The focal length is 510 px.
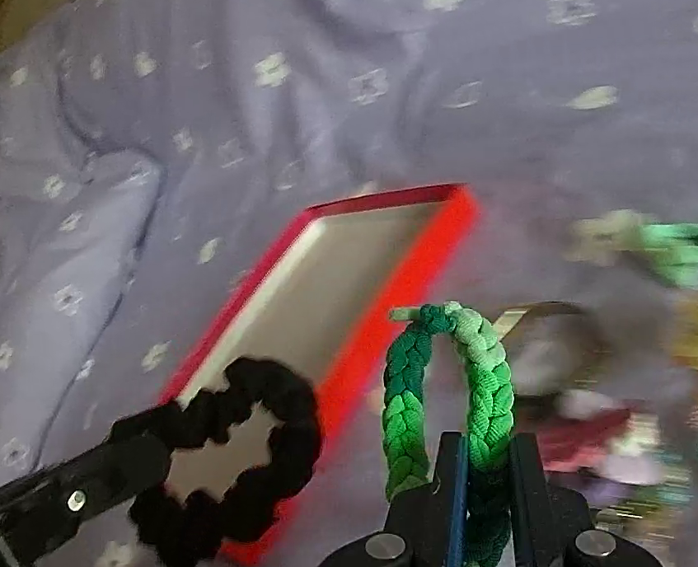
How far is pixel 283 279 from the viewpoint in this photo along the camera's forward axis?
0.492 meters

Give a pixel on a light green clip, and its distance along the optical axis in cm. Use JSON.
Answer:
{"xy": [690, 246], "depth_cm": 19.3}

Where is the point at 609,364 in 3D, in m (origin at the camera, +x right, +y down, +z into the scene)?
(0.113, 0.036, 0.200)

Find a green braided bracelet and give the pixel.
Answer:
[452, 386]

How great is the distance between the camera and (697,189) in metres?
0.225

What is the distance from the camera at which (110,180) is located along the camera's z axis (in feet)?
2.713

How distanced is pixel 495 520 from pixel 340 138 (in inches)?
20.30

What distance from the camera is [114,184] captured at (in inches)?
32.02

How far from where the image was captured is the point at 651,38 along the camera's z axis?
0.343 meters

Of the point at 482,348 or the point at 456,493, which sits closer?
the point at 456,493

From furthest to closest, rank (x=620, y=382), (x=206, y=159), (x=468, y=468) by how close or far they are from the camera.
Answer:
(x=206, y=159)
(x=620, y=382)
(x=468, y=468)

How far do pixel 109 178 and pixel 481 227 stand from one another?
0.744 m

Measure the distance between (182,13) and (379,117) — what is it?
354mm

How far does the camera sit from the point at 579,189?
11.46 inches

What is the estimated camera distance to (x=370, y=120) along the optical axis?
54.8 cm

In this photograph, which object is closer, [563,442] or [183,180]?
[563,442]

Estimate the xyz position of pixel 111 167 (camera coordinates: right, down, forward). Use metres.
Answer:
(-0.449, -0.212, 0.852)

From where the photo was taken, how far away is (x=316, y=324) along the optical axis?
39.7 cm

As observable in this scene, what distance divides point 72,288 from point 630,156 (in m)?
0.760
